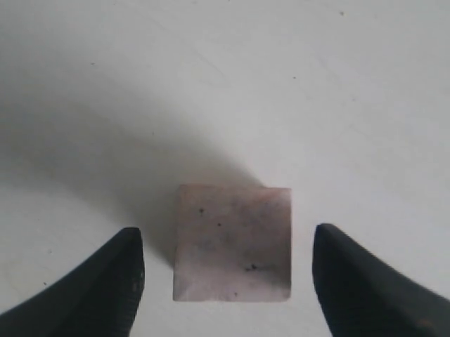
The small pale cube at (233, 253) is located 0.1 in from the end effector's fingertips.
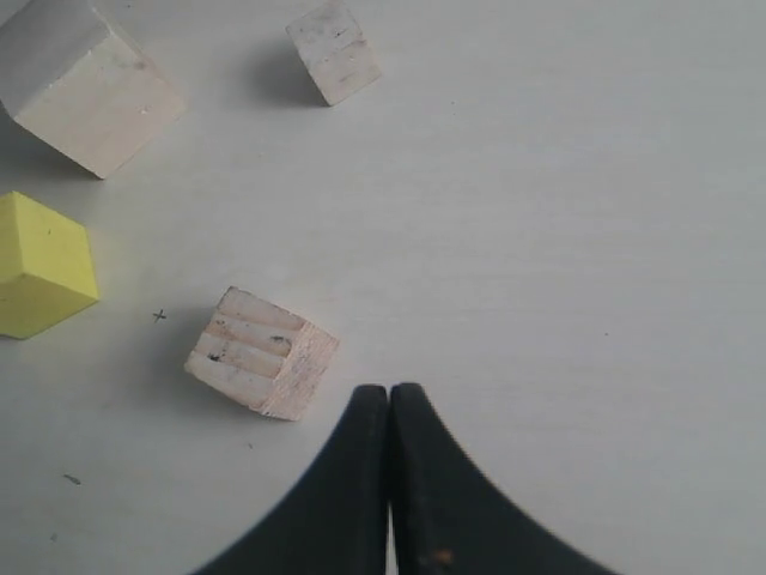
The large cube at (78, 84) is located 13.2 in from the end effector's fingertips.
